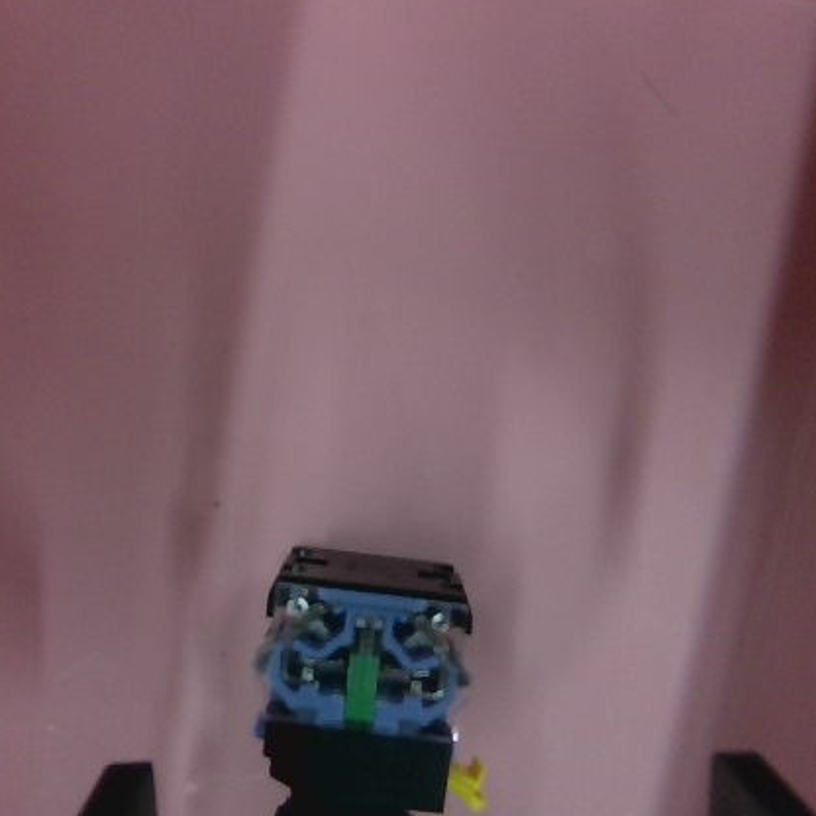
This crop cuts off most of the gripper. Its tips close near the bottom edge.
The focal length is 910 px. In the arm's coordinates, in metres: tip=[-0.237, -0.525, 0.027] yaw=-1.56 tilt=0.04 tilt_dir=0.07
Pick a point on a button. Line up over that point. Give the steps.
Button: at (361, 693)
Going straight down, the gripper lands at: (426, 778)
Offset right in the picture: about -0.011 m
Offset up in the picture: about 0.018 m
Picture right, in the arm's axes = (cos(yaw), sin(yaw)) = (cos(-1.56), sin(-1.56)) = (0.011, -1.000)
Picture up, in the arm's axes = (-sin(yaw), cos(yaw)) = (1.000, 0.011)
Move = offset right * picture right + offset up * picture up = -0.011 * (0.011, -1.000) + 0.018 * (1.000, 0.011) = (0.018, 0.011) m
Target = tip + move = (-0.237, -0.525) + (0.018, 0.011) = (-0.219, -0.514) m
Distance to move = sqrt(0.018^2 + 0.011^2) = 0.021 m
Lined up to begin with (within 0.02 m)? 0.021 >= 0.02, so no
